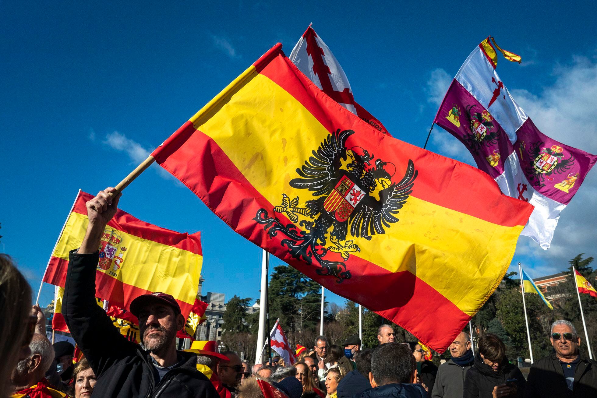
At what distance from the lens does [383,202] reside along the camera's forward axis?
201 inches

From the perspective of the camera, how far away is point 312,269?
4.55 meters

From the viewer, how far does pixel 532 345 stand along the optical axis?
184 ft

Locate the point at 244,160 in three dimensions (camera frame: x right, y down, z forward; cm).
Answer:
(-54, -38, 467)

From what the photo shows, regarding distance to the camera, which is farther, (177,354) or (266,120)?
(266,120)

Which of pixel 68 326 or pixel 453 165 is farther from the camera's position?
pixel 453 165

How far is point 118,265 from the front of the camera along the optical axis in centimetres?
966

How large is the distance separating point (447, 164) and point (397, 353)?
2398mm

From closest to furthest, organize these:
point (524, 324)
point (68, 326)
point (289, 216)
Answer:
1. point (68, 326)
2. point (289, 216)
3. point (524, 324)

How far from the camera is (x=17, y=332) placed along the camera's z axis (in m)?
1.34

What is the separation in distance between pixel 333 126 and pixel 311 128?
0.29 metres

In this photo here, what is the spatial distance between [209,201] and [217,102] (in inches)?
38.9

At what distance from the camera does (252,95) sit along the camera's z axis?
15.7ft

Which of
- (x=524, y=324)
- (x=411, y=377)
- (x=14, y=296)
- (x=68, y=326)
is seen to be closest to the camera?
(x=14, y=296)

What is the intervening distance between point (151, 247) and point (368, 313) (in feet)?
153

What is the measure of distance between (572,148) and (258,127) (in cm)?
879

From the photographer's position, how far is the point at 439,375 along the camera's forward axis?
6328 mm

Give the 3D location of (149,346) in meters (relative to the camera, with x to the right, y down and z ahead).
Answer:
(-1.01, 1.00, 3.15)

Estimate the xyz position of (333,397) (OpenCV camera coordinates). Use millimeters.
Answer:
(482, 2738, 6434)

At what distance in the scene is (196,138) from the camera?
14.6 feet

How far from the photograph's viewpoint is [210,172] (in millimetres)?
4441

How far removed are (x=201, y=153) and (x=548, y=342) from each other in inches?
2363

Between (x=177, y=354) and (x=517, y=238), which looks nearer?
(x=177, y=354)
